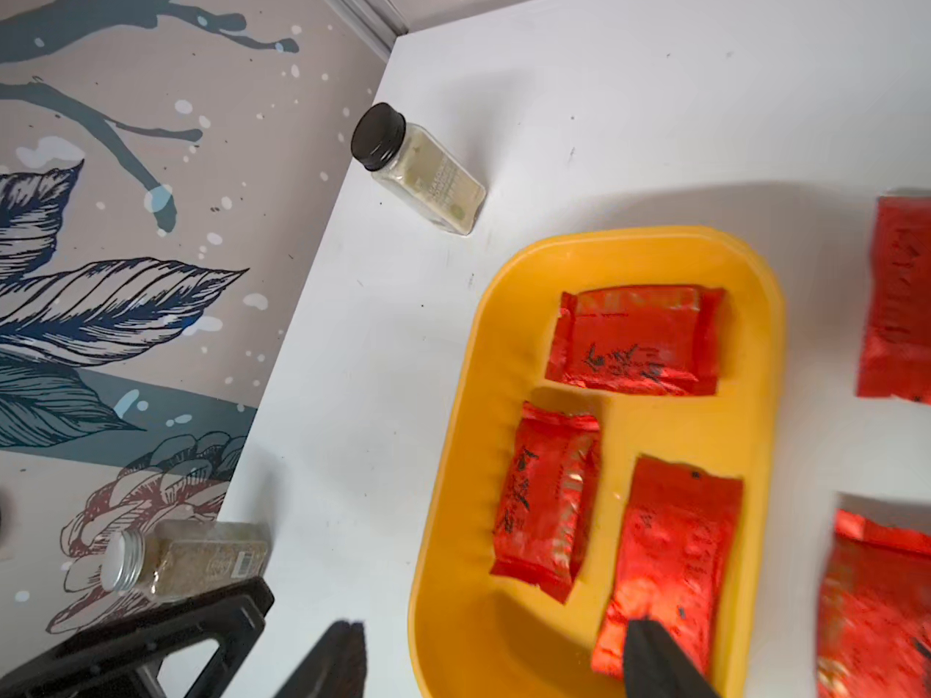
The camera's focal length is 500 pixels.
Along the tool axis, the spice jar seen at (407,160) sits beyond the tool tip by 30.4 cm.
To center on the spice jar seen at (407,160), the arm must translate left.
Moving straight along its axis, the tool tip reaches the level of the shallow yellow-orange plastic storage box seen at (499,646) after 12.9 cm.
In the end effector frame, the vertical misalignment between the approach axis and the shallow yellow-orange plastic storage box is 18.3 cm down.
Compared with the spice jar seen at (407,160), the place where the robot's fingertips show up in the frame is lower.
